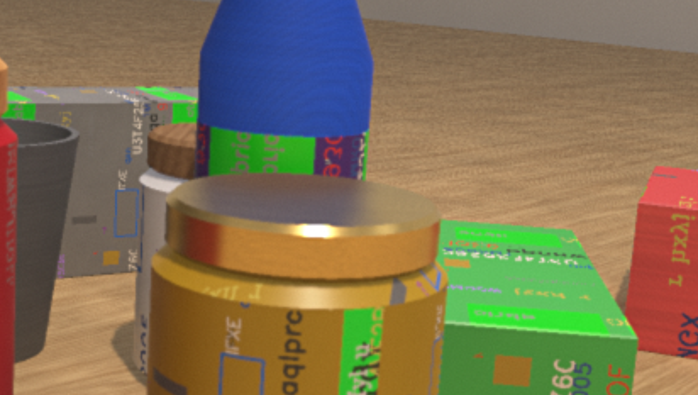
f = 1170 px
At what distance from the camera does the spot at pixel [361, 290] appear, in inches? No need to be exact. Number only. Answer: 12
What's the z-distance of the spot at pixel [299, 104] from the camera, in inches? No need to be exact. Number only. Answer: 15
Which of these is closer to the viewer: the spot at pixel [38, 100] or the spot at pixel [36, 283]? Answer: spot at pixel [36, 283]
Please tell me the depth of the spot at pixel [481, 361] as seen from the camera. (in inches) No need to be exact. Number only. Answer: 18
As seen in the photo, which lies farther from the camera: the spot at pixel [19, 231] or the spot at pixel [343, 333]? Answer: spot at pixel [19, 231]
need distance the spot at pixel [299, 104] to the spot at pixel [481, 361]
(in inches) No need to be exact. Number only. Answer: 6
